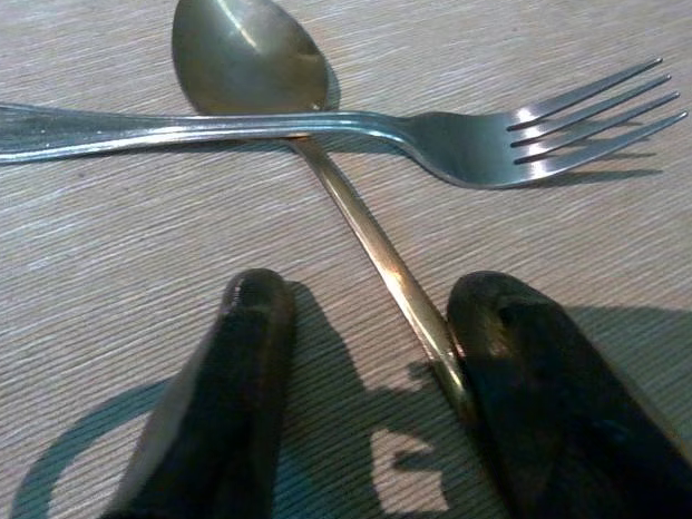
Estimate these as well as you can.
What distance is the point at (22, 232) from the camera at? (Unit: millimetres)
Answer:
~106 mm
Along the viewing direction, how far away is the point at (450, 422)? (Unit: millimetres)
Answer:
~96 mm
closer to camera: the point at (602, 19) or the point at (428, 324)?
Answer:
the point at (428, 324)
